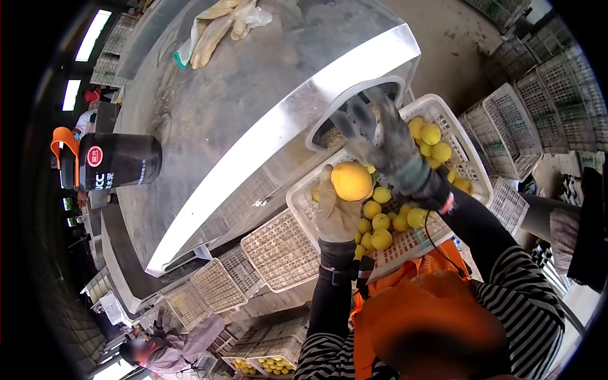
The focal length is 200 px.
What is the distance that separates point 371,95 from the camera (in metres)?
0.392

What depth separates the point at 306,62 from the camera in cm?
19.4

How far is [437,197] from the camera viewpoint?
264 millimetres

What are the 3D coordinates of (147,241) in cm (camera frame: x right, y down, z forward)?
(-44.2, 11.5, 33.6)

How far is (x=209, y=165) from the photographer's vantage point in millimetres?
247

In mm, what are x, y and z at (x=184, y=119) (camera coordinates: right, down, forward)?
(-235, -131, 254)

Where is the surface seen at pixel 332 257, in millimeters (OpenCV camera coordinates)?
(20, 113, 347)

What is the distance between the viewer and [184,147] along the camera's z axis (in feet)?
0.844

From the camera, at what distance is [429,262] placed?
0.458 meters

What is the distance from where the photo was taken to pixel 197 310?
99.7 centimetres

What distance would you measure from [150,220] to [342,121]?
0.503m

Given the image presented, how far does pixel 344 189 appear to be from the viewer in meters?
0.334

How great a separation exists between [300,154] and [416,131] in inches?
16.36

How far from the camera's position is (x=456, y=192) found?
259 millimetres

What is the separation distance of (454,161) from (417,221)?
245 mm
